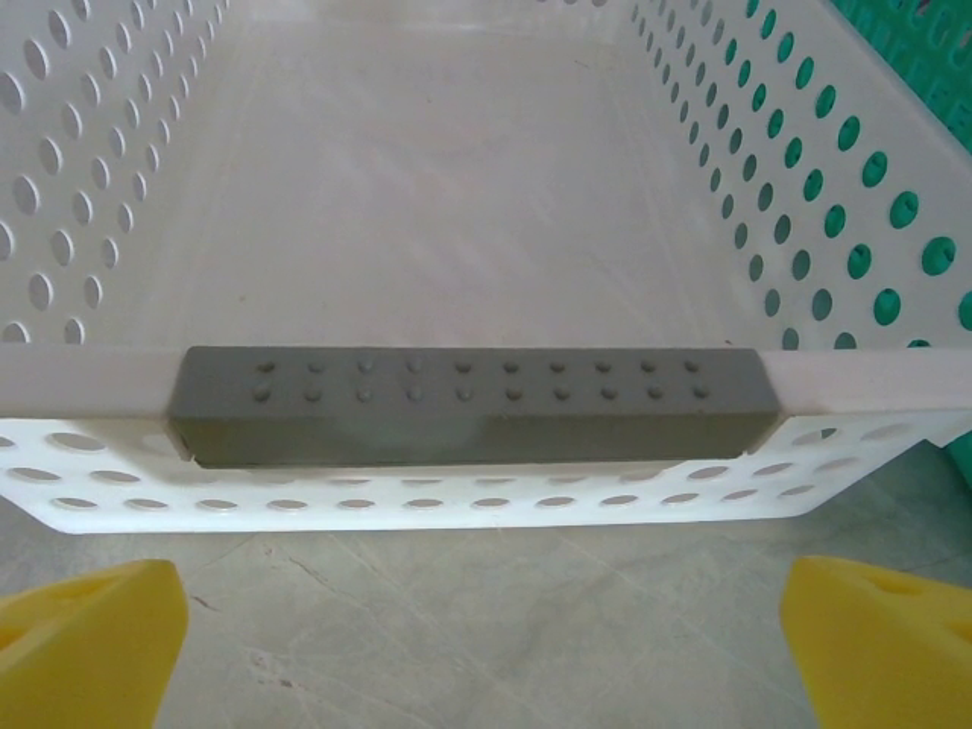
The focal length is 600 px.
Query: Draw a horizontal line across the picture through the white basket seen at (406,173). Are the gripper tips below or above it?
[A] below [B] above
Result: [A] below
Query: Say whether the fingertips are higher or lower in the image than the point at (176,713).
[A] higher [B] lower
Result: [A] higher
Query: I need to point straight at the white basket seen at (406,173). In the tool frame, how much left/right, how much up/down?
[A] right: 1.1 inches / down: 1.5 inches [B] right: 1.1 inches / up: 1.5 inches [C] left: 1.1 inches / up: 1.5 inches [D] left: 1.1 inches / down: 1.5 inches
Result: [C] left: 1.1 inches / up: 1.5 inches
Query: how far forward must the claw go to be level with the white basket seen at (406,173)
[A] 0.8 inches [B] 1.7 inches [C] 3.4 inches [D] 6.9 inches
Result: [D] 6.9 inches
